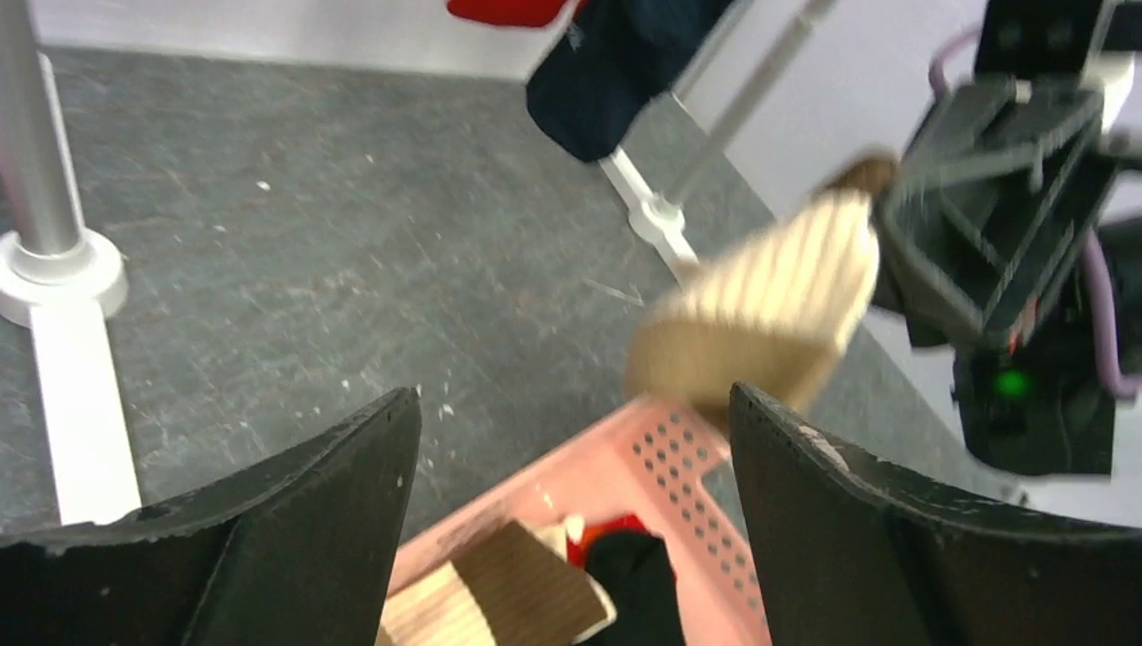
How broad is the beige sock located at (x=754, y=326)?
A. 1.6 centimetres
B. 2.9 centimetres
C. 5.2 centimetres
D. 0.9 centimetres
C
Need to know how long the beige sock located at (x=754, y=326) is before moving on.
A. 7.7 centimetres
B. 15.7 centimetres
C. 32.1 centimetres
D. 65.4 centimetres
A
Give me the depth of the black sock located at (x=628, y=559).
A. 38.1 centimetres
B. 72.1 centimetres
A
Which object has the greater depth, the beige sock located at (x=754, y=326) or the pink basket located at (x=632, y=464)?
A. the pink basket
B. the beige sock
A
